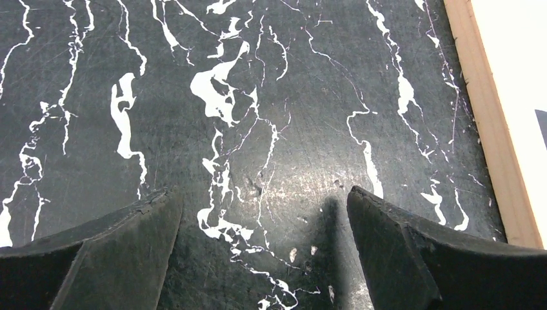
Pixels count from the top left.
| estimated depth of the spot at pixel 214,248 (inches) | 5.8 |
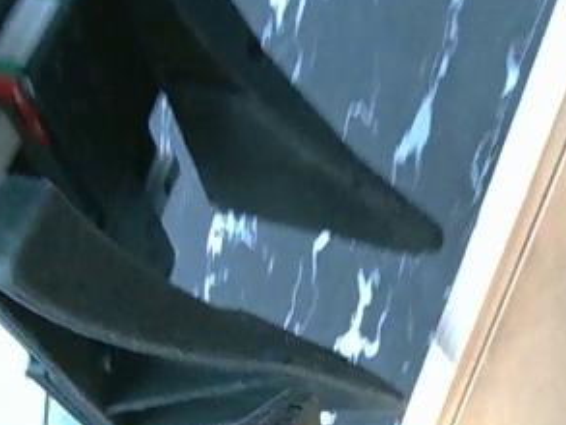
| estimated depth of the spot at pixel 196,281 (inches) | 19.8 |
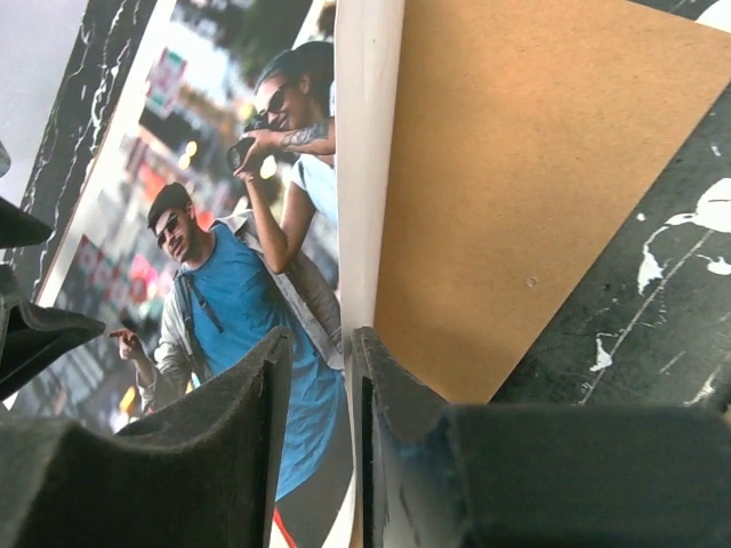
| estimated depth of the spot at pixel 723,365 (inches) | 6.3 |
